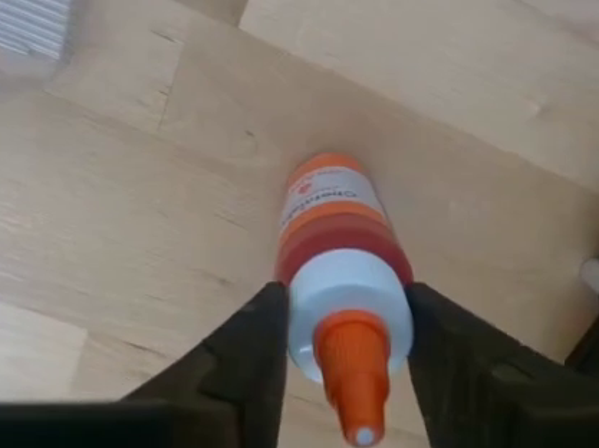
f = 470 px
> How wide does the hand have to open to take the cap in inches?
0.4 inches
> length the cap please
Report lengths in inches.
1.0 inches
> How far is the bottle from me, looking through this camera in inches?
3.7 inches
